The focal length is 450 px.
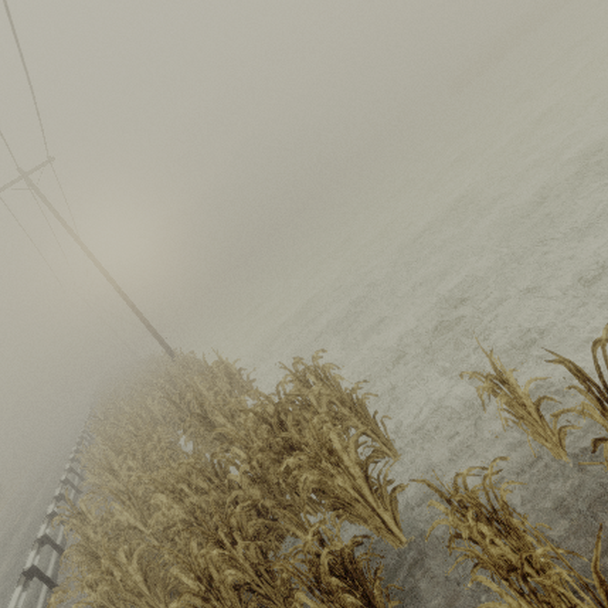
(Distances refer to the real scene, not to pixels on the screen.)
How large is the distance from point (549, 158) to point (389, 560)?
11755mm

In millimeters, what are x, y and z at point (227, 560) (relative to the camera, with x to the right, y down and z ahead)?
(-831, 2783, 5237)

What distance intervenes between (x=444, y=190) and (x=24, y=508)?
2683cm

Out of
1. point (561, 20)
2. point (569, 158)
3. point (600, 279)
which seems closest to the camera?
point (600, 279)

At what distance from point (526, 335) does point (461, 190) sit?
11023 mm

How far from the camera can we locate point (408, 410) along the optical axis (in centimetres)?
761

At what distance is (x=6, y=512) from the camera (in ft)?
99.2

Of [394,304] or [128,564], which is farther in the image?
[394,304]

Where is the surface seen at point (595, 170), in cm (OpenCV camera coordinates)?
(649, -298, 972)

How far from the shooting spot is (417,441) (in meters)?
6.81

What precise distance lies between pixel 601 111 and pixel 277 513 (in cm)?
1379

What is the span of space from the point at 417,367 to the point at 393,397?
0.73 m

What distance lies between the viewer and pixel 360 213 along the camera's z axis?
106 ft

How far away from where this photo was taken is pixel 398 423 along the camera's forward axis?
7.53 m

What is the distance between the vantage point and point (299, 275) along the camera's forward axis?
93.4ft

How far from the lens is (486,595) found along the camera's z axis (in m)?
4.30

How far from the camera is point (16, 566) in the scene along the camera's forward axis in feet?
53.0

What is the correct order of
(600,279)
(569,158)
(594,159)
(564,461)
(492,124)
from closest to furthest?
(564,461), (600,279), (594,159), (569,158), (492,124)

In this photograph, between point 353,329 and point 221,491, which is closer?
point 221,491

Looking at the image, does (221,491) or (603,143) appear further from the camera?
(603,143)
